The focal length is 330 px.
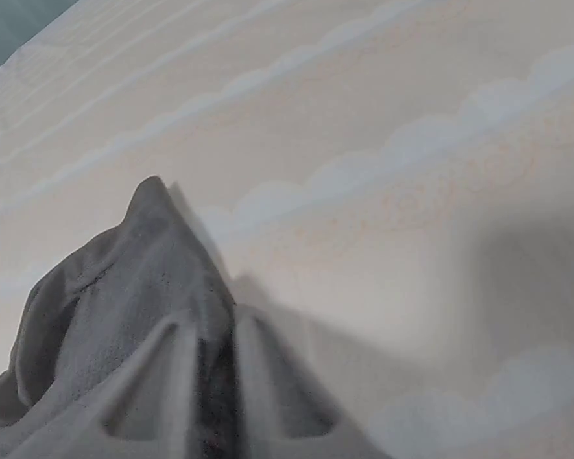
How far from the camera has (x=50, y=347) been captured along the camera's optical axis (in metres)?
0.117

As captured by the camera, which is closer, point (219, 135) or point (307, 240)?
point (307, 240)

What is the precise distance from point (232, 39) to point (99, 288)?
0.526 feet

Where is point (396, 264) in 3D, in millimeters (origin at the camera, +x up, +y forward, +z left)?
(-10, 95, -30)

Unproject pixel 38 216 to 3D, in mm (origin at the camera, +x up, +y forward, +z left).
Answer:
(0, 181, 158)

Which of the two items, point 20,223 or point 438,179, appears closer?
point 438,179

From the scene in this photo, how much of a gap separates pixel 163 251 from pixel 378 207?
0.072 m

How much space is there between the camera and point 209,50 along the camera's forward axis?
189mm

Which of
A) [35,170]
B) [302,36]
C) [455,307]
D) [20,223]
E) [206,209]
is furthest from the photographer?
[35,170]

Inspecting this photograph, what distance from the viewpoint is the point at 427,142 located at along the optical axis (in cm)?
10.6

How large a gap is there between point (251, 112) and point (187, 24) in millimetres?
148

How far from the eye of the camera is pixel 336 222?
0.107 m

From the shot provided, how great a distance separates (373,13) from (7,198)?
0.297 metres

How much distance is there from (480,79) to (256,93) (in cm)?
9.6

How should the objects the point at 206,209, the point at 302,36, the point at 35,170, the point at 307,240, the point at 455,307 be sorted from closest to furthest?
the point at 455,307, the point at 307,240, the point at 206,209, the point at 302,36, the point at 35,170

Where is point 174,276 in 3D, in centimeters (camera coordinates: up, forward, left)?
(-1.6, 10.8, 3.6)

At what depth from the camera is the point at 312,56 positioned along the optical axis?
14.6 centimetres

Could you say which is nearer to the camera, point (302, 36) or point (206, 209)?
point (206, 209)

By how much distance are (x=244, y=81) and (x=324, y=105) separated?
5.2cm

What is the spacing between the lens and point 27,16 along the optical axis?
0.892m

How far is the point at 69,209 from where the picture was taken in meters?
0.170

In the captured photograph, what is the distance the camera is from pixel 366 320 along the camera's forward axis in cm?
9.2

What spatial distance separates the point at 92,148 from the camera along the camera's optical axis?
19.2 centimetres
